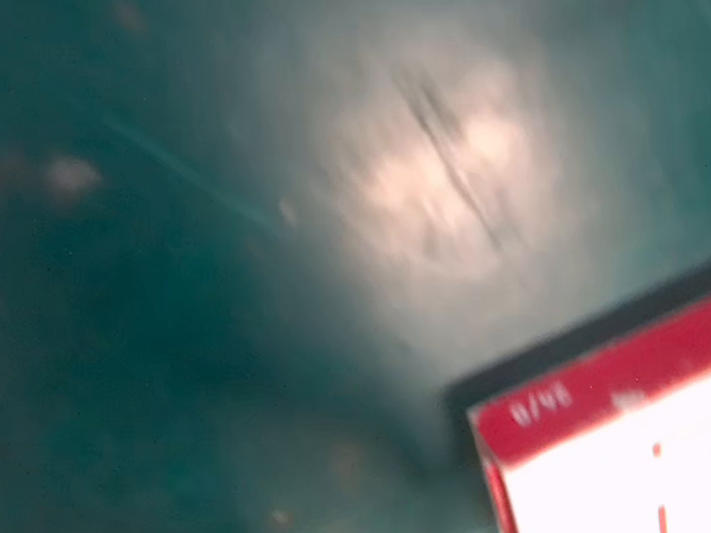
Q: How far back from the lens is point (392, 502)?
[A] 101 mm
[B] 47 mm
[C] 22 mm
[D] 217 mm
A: A
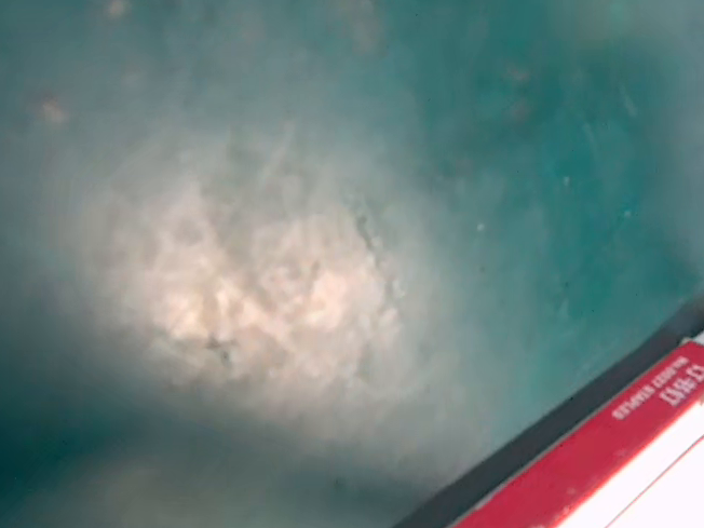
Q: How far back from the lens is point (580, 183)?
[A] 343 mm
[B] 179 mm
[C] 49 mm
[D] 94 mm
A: D
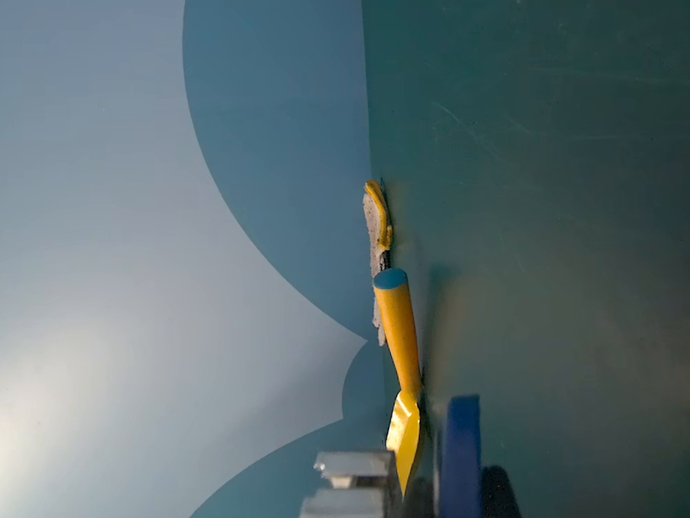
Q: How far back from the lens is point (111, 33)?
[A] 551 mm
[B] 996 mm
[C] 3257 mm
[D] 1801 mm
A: A
